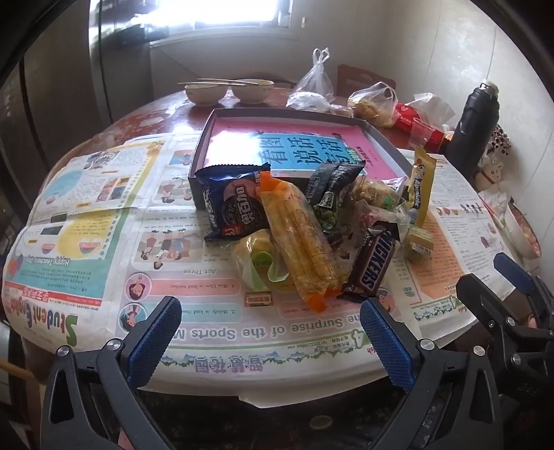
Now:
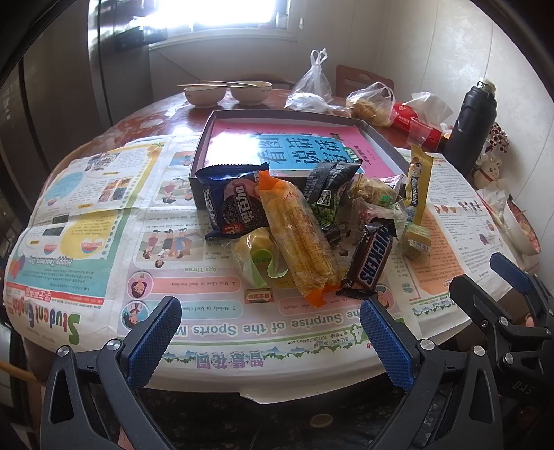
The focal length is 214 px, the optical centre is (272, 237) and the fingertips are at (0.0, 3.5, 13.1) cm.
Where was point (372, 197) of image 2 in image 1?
[375, 199]
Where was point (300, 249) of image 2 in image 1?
[301, 253]
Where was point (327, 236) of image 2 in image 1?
[328, 239]
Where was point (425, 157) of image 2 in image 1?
[428, 159]
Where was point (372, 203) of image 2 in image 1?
[374, 205]
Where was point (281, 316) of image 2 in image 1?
[281, 320]
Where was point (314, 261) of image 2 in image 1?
[315, 265]
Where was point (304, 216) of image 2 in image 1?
[305, 219]
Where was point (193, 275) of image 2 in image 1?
[191, 277]
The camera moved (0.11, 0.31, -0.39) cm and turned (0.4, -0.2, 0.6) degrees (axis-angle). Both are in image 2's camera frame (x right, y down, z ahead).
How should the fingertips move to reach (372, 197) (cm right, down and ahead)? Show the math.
Same point in image 1: (375, 199)
Lens distortion: small
Corrected for the turn = (375, 199) rotated by (-0.4, 0.2, -0.6) degrees = (375, 199)
Shift in x = 375 - 372 = 3 px, too small to triangulate
Depth ~ 18.9 cm
Right of the camera ~ 9.7 cm
Down from the camera ~ -3.9 cm
Offset = (right, down, depth) - fingertips = (9.7, -3.9, 18.9) - (0.0, 3.5, 13.1) = (9.7, -7.4, 5.8) cm
If I closed now, would that point be between the fingertips? no
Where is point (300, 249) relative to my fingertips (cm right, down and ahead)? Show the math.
Same point in image 1: (301, 253)
Lens distortion: small
Corrected for the turn = (301, 253) rotated by (-0.4, 0.2, -0.6) degrees = (302, 254)
Shift in y = 254 - 249 = 5 px, too small to triangulate
Depth ~ 14.8 cm
Right of the camera = (x - centre x) * depth / focal length = (300 - 272) * 14.8 / 214 = 1.9 cm
Down from the camera = (y - centre y) * depth / focal length = (249 - 237) * 14.8 / 214 = 0.8 cm
Offset = (right, down, depth) - fingertips = (1.9, 0.8, 14.8) - (0.0, 3.5, 13.1) = (1.9, -2.7, 1.7) cm
If I closed now, would that point be between the fingertips? no
